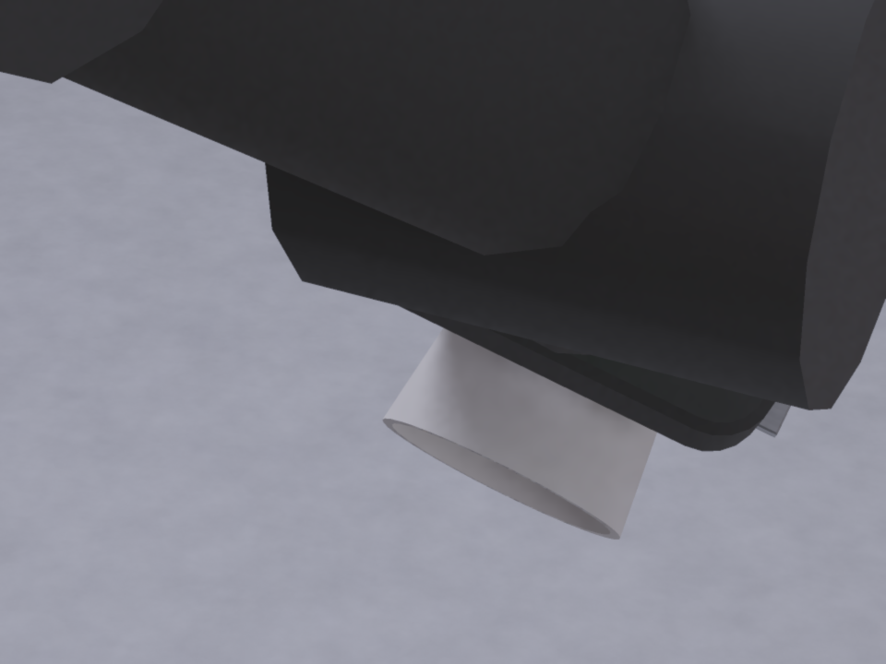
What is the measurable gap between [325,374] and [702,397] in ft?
5.617

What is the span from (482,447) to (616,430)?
38mm

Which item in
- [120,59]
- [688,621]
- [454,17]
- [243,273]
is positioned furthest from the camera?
[243,273]

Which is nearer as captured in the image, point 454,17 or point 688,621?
point 454,17

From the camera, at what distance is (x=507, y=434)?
23.98 inches

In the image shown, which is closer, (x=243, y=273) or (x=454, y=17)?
(x=454, y=17)

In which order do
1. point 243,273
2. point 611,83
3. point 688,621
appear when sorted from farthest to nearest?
point 243,273, point 688,621, point 611,83

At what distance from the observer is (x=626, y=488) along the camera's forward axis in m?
0.627

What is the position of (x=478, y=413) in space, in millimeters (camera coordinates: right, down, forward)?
(9, 21, 612)

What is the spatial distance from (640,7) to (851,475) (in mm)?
1820

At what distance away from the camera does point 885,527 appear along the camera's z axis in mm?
2064

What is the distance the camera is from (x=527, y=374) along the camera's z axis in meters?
0.614

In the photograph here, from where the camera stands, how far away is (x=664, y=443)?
2175 millimetres

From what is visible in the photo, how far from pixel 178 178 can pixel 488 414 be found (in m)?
2.070

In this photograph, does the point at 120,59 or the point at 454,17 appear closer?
the point at 120,59

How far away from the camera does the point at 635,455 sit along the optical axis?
0.627 m

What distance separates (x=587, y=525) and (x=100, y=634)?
1245 millimetres

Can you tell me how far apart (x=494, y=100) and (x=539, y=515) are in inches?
67.46

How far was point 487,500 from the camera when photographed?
81.34 inches

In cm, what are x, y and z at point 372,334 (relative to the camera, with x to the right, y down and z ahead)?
(-7.0, 0.2, 233.6)

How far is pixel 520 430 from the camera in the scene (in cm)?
60.9

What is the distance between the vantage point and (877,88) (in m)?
0.388

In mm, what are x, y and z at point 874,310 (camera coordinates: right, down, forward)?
(80, -4, 435)
